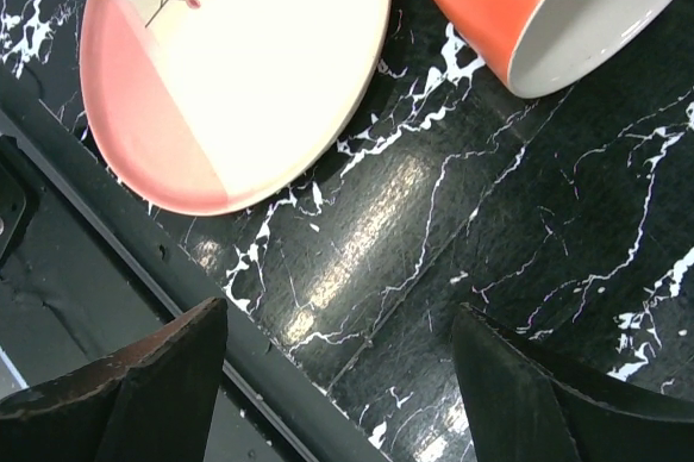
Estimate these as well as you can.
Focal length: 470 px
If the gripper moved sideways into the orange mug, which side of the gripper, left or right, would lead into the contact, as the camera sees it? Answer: right
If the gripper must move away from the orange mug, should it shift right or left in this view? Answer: left
